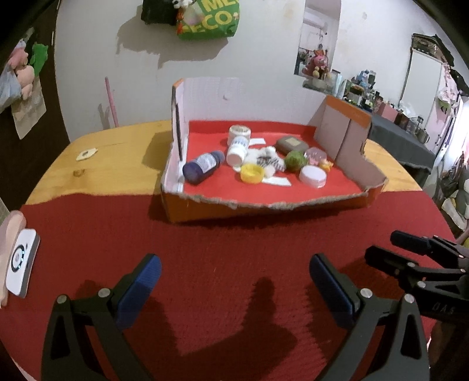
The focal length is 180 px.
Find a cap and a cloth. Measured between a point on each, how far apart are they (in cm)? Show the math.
Cap: pixel (251, 173), depth ~ 22.1 cm
Cloth: pixel (234, 264), depth ~ 14.9 cm
Difference across the image ~ 9.2 cm
Depth difference = 22.1 - 14.9 = 7.2 cm
Straight-line distance = sqrt(difference across the image**2 + depth difference**2) = sqrt(9.2**2 + 7.2**2) = 11.7 cm
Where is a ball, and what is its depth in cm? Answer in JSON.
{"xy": [296, 160], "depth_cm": 23.2}
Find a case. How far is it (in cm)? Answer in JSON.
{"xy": [292, 145], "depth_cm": 27.6}
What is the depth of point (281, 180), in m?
0.232
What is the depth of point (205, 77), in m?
0.240
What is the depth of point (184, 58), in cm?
79.4
